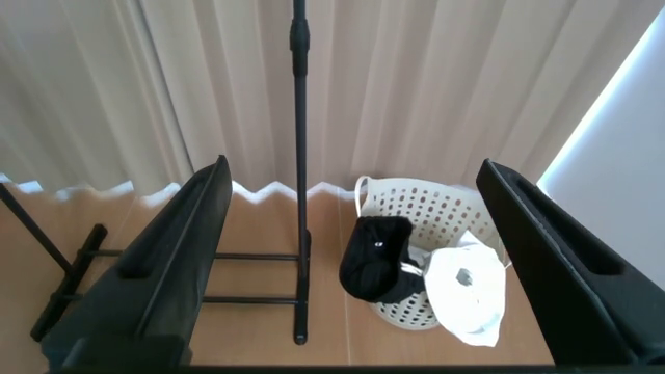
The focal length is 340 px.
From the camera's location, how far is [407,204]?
113.2 cm

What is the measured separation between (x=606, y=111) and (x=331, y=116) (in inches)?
36.44

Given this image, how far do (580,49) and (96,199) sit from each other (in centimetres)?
180.8

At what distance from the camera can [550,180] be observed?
1.377 metres

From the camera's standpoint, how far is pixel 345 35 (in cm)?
101.7

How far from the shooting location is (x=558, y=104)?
1.176 metres

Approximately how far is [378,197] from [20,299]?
3.849 feet

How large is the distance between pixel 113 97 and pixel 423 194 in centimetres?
104.1

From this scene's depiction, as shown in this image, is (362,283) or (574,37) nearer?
(362,283)

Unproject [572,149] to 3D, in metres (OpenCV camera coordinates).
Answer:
(0.908, -0.145, 1.269)

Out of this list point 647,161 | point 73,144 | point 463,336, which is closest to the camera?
point 463,336

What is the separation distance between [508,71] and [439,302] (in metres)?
0.777

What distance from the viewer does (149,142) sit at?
122.4 cm

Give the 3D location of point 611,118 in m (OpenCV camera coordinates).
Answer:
(0.922, -0.226, 1.107)

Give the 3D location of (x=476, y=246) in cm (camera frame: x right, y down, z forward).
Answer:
(35.3, 14.5, 82.3)

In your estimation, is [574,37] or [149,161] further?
[149,161]

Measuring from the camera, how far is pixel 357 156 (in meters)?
1.316

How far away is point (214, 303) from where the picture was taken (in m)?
1.082

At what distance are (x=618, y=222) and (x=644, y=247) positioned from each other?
105mm

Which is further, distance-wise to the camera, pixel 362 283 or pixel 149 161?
pixel 149 161

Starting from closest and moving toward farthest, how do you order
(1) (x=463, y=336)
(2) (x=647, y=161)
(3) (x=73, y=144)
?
(1) (x=463, y=336), (2) (x=647, y=161), (3) (x=73, y=144)

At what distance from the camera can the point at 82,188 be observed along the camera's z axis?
138.9 centimetres

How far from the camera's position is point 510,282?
3.966ft
